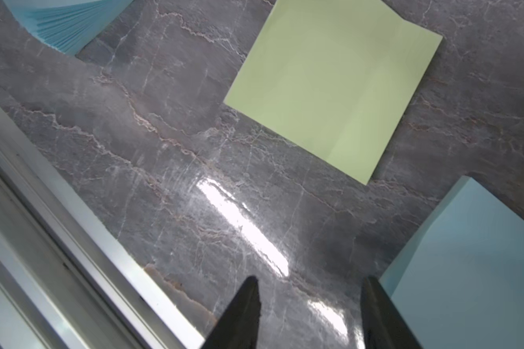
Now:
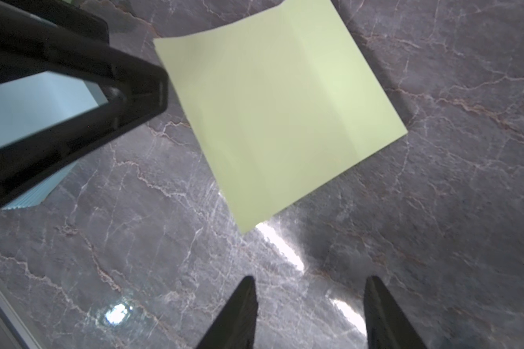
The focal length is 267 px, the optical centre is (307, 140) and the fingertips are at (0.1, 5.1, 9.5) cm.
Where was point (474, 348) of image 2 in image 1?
[487, 149]
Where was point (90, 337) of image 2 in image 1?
[122, 179]
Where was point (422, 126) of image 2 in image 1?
out of view
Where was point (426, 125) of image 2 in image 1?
out of view
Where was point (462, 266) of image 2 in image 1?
[477, 83]
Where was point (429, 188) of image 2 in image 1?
[450, 22]
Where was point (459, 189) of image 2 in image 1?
[475, 21]
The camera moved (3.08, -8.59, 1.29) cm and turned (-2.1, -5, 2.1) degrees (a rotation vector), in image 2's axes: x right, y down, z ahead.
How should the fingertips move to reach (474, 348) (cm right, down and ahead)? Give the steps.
Match in image 1: (487, 149)
Lens distortion: small
With the camera's turn undone = (487, 149) rotated by (2.1, 5, -2.1) degrees = (523, 132)
Shift in y = 132 - 348 = -216 px
Pixels from centre = 132 - 140 = -8 px
Depth = (focal length * move down - pixels from centre * move ahead) / shift = (267 * (-8.59) - (-8) * 1.29) / (-216) = (-2293.53 - (-10.32)) / (-216) = -2283.21 / (-216) = 10.6 cm
Right of the camera: about 6.6 cm
Down from the camera: about 7.7 cm
Offset = (right, down, depth) - fingertips = (6.6, 7.7, 10.6) - (0.1, 5.1, 9.5) = (6.5, 2.6, 1.1) cm
Would closing now pinch that exact spot? no
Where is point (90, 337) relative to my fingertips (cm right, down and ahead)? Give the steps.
Match in image 1: (122, 179)
Lens distortion: small
With the camera's turn undone = (122, 179) rotated by (2.1, 5, -2.1) degrees = (157, 173)
Shift in y = 173 - 337 = -164 px
Pixels from centre = 173 - 140 = 33 px
Depth = (focal length * move down - pixels from centre * move ahead) / shift = (267 * (-8.59) - 33 * 1.29) / (-164) = (-2293.53 - 42.57) / (-164) = -2336.1 / (-164) = 14.2 cm
Right of the camera: about -11.6 cm
Down from the camera: about 9.8 cm
Offset = (right, down, depth) - fingertips = (-11.6, 9.8, 14.2) - (0.1, 5.1, 9.5) = (-11.7, 4.7, 4.7) cm
Would closing now pinch that exact spot? no
